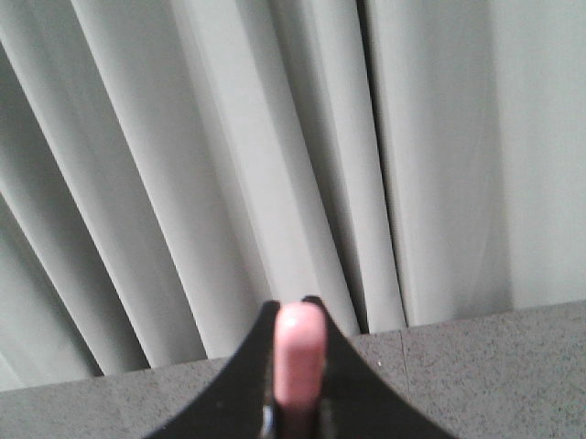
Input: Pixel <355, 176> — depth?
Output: 441 millimetres
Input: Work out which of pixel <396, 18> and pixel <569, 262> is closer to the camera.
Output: pixel <396, 18>
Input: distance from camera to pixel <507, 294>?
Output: 506 millimetres
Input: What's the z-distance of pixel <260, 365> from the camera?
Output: 80 millimetres
